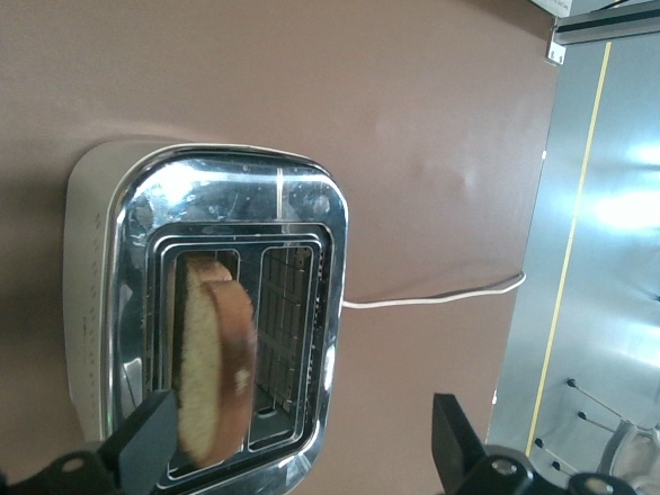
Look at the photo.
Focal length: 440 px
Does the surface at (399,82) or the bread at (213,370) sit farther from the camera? the surface at (399,82)
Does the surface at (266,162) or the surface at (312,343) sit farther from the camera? the surface at (312,343)
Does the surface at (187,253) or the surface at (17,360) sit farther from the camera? the surface at (17,360)
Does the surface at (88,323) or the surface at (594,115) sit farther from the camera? the surface at (594,115)
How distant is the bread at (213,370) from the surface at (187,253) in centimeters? around 6.5 centimeters
